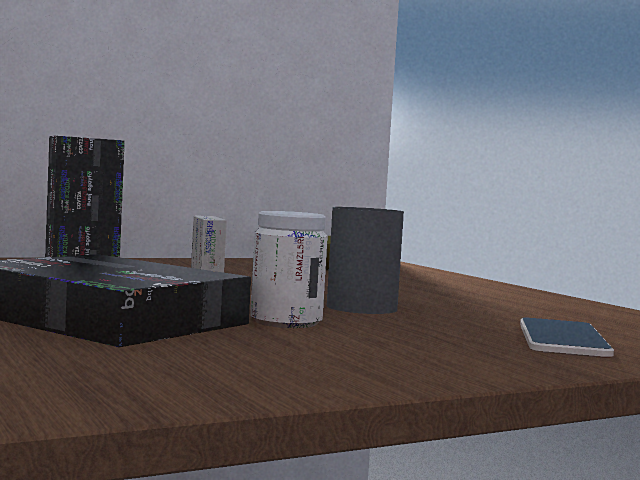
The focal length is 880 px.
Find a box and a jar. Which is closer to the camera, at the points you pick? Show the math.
Box: at (120, 298), depth ≈ 69.1 cm
Jar: at (289, 269), depth ≈ 81.2 cm
Compare the depths: 69.1 < 81.2
Closer to the camera: box
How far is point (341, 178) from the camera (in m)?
1.542
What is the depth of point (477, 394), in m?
0.613
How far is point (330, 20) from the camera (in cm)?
150.1
